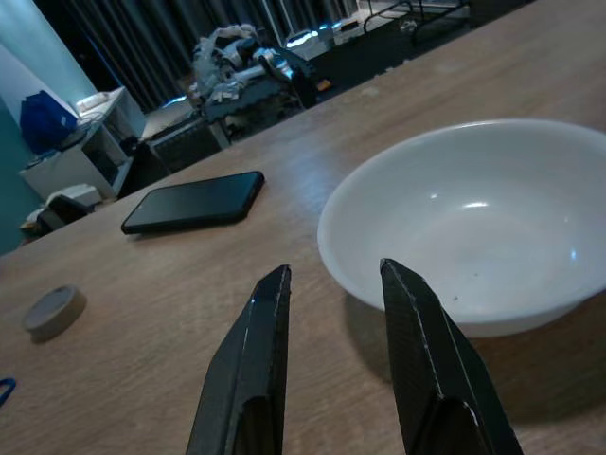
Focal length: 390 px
<question>Along the viewing direction, how far away is the surface at (254, 336)? In cm, please. Number only.</question>
<answer>7</answer>
<question>Does the camera see the surface at (297, 198) from a shorter distance than the white bowl @ (472, 223)? Return a boolean.</question>
<answer>False</answer>
<question>Give me the depth of the surface at (115, 269). In cm, please. Number only.</question>
<answer>38</answer>
<question>Between the surface at (412, 343) and the surface at (466, 212), what's closest to the camera?</question>
<answer>surface at (412, 343)</answer>
